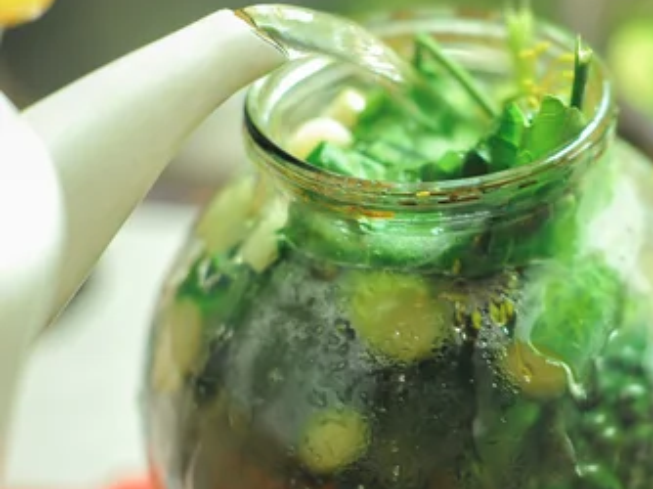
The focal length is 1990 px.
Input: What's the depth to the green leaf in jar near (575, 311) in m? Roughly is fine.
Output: 0.48 m.
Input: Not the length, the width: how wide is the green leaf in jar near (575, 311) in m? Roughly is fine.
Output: 0.02 m.
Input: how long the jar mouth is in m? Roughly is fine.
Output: 0.09 m.
